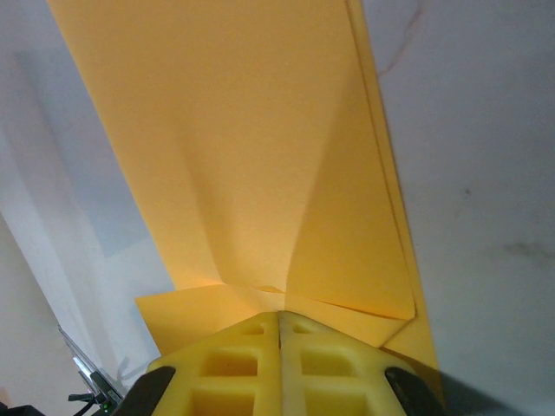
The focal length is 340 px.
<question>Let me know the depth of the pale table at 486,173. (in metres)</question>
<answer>0.046 metres.</answer>
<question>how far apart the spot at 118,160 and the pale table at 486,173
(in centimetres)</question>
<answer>That's roughly 12.3 centimetres.</answer>
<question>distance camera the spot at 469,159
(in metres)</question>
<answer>I'd estimate 0.046 metres.</answer>
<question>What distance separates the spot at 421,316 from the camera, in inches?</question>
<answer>Somewhere near 2.4 inches.</answer>
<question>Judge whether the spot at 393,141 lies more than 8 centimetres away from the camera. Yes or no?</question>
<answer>no</answer>
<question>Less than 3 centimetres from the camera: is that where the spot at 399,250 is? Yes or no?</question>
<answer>no</answer>
